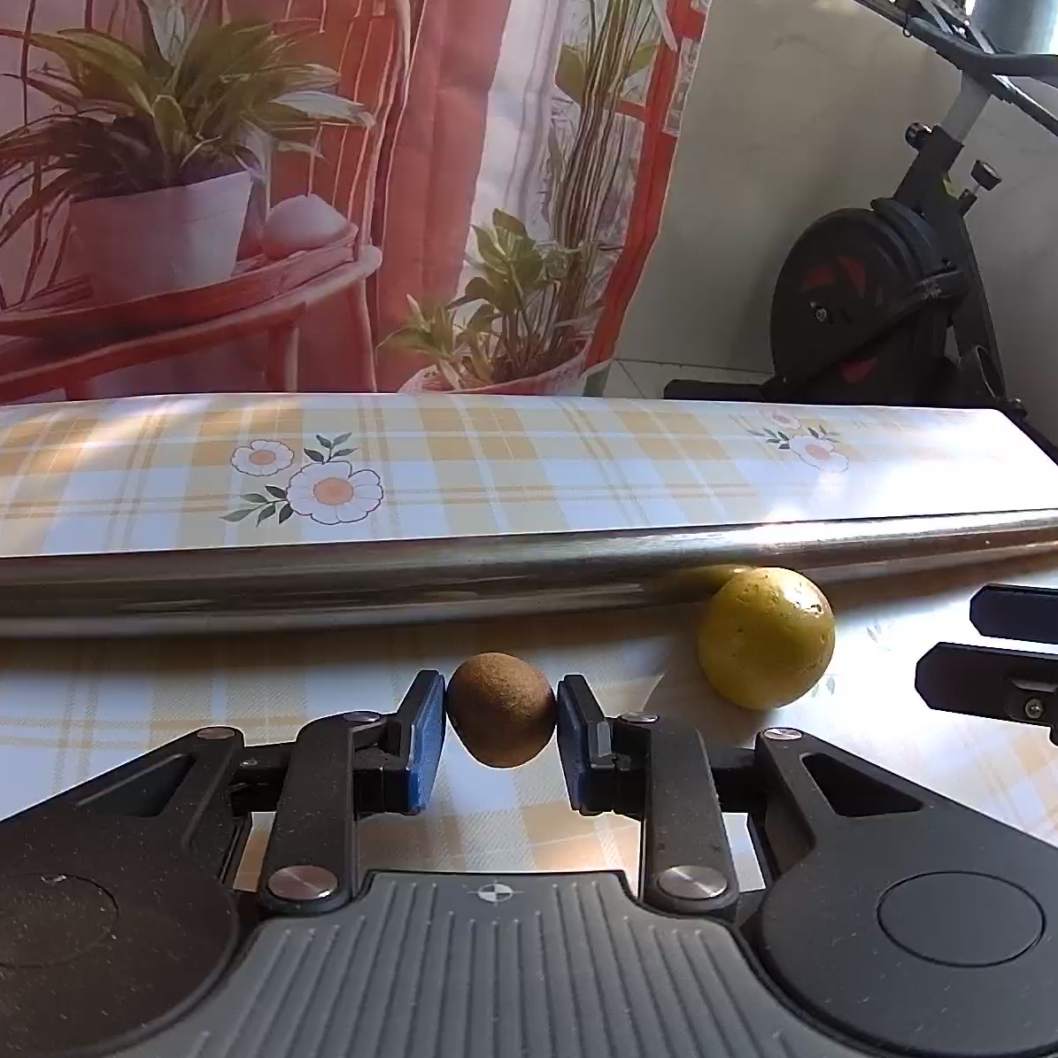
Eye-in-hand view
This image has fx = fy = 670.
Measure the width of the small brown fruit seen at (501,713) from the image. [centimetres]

2.4 centimetres

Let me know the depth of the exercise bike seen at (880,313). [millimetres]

987 millimetres

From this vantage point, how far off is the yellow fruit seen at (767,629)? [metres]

0.192 metres

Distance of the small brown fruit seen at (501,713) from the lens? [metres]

0.144 metres

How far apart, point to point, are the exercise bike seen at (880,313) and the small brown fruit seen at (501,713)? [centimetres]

116.3 centimetres

